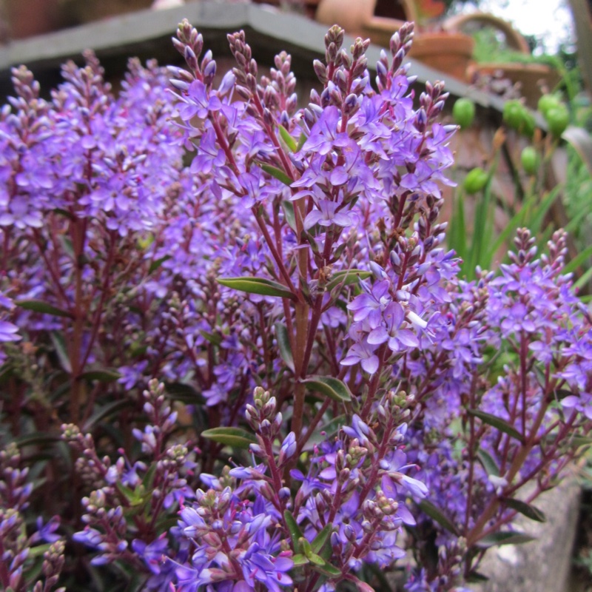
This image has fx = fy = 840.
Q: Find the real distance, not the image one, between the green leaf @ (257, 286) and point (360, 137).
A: Approximately 71 millimeters.
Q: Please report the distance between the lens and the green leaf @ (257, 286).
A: Approximately 336 millimeters.
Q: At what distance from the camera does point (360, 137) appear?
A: Approximately 329 millimeters.
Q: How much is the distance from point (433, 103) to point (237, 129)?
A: Approximately 79 millimeters.
